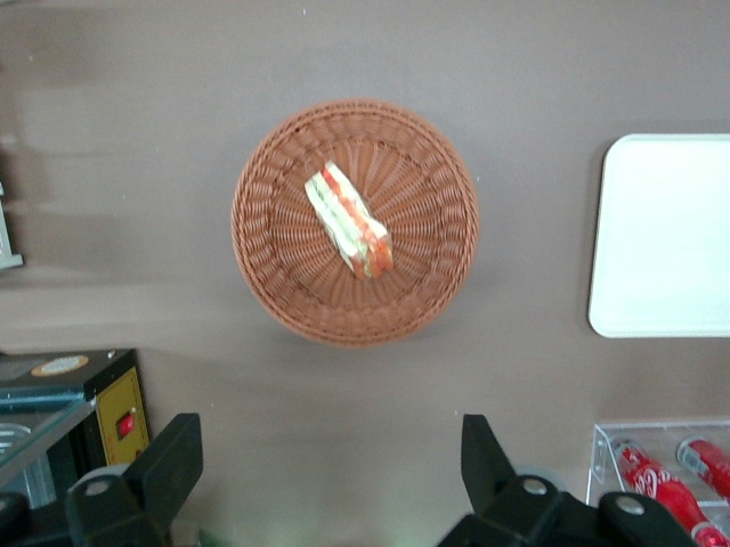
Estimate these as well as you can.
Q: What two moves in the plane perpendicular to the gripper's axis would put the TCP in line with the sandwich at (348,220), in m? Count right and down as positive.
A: (-0.007, -0.063)
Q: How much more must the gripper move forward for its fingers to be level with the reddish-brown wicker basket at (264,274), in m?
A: 0.395
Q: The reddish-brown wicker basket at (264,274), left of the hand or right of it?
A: left
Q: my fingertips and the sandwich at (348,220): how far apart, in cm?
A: 32.7
